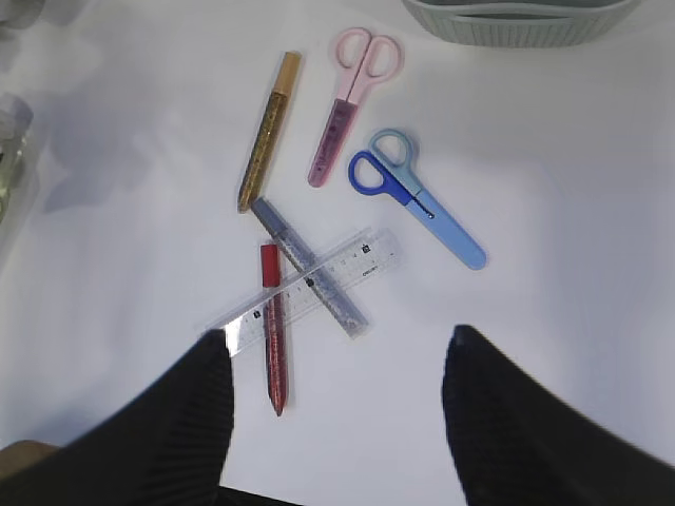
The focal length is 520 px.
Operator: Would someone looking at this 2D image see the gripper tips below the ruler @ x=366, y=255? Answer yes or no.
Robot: Yes.
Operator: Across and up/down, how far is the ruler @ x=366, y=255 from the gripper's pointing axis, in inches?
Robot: Move the gripper 1.1 inches to the right and 3.9 inches down.
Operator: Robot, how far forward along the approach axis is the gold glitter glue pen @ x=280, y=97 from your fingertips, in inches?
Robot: 12.2 inches along the approach axis.
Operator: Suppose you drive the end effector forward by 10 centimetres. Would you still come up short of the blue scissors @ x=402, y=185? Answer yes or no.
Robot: Yes
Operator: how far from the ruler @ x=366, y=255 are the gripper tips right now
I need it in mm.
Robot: Roughly 258 millimetres.
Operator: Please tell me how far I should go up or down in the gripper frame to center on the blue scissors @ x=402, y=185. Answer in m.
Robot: Shift 0.052 metres down.
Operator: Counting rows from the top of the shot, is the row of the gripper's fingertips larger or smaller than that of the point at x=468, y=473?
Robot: The row number is smaller for the gripper's fingertips.
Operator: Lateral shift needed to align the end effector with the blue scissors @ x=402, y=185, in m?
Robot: Looks like 0.054 metres to the right.
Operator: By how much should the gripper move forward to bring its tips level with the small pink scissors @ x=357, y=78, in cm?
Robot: 30.9 centimetres more.
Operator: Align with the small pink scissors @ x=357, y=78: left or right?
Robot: From what I can see, right.
